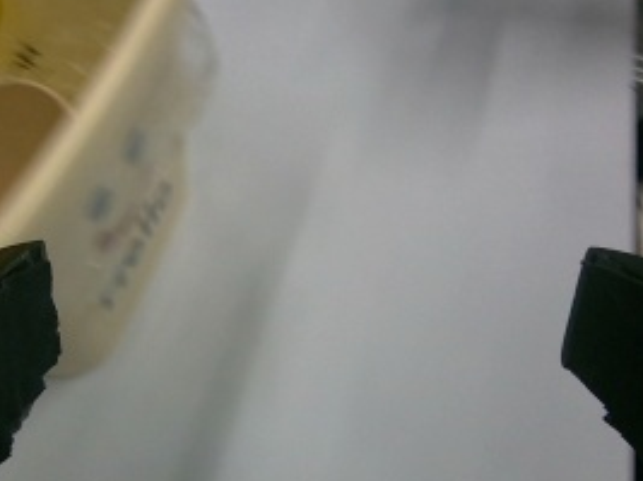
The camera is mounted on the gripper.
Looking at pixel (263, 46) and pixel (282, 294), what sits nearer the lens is pixel (282, 294).
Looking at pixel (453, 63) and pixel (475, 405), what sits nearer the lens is pixel (475, 405).
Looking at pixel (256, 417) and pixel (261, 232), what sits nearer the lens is pixel (256, 417).
